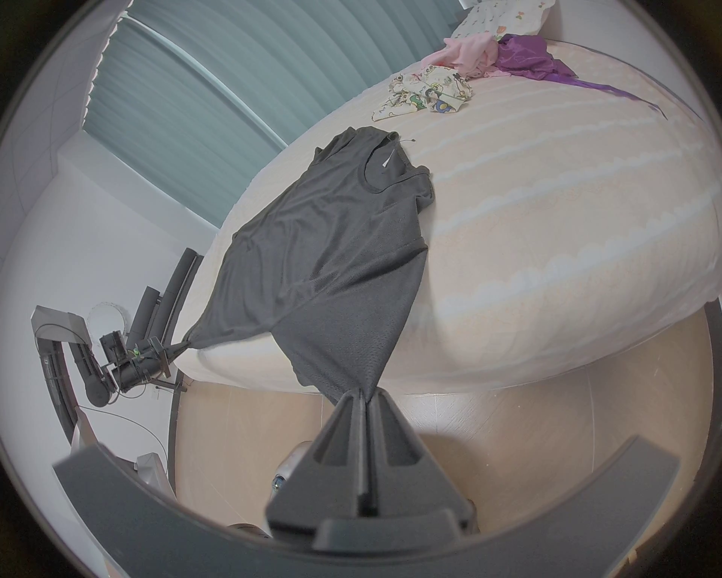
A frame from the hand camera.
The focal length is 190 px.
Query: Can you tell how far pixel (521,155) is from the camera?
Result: 0.145 m
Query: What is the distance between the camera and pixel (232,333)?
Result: 0.297 m
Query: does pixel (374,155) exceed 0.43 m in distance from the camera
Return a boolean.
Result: False
